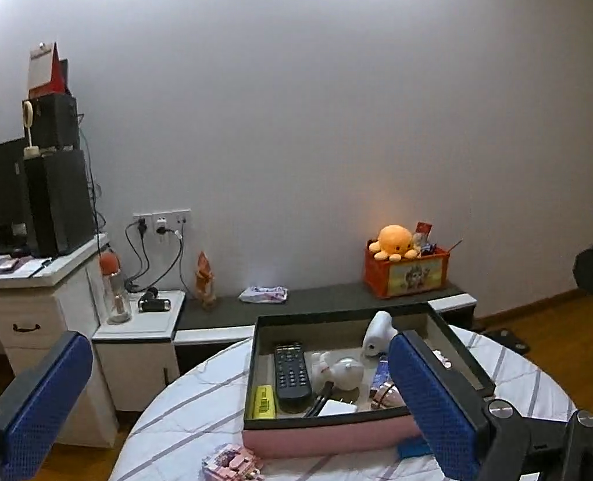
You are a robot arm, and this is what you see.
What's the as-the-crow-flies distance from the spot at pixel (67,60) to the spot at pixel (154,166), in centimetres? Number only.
63
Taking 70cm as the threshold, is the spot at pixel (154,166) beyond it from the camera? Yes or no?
Yes.
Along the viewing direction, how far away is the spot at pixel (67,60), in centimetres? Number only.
114
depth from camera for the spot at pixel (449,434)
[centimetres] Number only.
7
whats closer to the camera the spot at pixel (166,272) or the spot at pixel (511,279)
spot at pixel (166,272)
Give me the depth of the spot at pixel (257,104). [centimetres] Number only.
134
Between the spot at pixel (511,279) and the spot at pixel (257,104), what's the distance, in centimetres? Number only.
163
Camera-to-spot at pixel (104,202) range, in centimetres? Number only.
132
